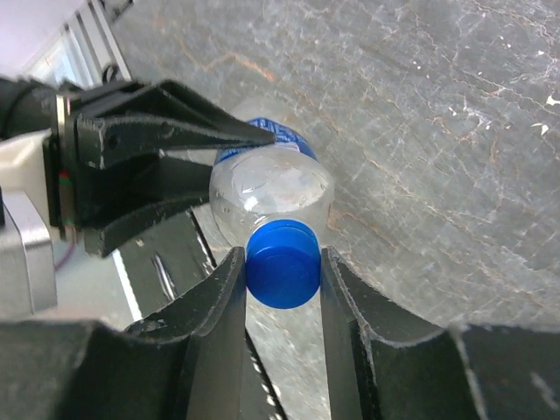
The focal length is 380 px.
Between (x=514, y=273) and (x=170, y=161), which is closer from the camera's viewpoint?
(x=170, y=161)

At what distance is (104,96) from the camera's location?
0.200 m

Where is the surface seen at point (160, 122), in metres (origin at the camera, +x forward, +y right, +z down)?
(0.198, -0.062, -0.046)

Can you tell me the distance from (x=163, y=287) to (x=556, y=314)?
38.3 cm

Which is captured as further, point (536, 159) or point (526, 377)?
point (536, 159)

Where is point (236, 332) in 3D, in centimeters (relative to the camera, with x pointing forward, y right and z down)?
(9.3, -1.1, 3.0)

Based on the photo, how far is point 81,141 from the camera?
0.170m

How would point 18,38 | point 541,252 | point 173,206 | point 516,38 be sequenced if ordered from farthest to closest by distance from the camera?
point 18,38, point 516,38, point 541,252, point 173,206

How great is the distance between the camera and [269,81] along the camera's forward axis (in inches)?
17.30

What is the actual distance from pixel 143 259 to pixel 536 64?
0.456 meters

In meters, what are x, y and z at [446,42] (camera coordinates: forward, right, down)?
(0.356, 0.160, -0.160)

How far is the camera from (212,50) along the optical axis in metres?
0.489

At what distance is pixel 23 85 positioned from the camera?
0.211 m

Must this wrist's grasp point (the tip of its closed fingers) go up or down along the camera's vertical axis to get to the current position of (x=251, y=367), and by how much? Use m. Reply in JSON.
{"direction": "down", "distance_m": 0.142}

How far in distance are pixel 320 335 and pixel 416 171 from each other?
0.179 meters

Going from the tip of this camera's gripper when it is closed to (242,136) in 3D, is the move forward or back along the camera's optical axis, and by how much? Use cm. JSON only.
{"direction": "forward", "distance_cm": 8.5}

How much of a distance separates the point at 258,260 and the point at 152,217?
11.3 centimetres

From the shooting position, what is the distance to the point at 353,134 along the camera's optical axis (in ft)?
1.250

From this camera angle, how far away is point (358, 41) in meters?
0.398

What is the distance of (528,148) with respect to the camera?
30.9 centimetres

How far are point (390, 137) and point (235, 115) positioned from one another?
187mm

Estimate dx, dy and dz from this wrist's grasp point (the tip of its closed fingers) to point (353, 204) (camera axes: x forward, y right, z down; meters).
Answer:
(0.218, 0.070, -0.023)

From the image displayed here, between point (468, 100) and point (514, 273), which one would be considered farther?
point (468, 100)

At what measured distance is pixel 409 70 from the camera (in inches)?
14.47

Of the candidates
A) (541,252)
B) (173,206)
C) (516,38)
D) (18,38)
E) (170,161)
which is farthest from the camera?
(18,38)

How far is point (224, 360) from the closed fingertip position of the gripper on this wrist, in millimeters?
76

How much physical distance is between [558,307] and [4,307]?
34.5 centimetres
